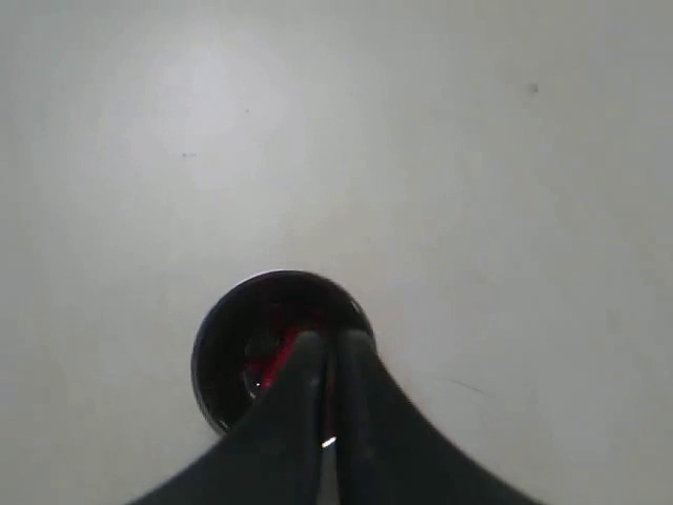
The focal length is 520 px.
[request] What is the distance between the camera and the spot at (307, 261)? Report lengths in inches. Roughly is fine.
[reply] Around 11 in.
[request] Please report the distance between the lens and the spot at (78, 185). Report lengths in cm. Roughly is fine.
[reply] The depth is 28 cm.
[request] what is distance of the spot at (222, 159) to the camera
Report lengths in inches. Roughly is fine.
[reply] The spot at (222, 159) sits about 11 in away.
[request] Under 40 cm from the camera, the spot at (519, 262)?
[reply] yes
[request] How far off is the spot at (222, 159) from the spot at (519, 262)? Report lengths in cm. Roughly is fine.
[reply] Just about 17 cm.
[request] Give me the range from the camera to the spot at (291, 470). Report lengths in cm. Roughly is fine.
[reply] Its depth is about 7 cm.
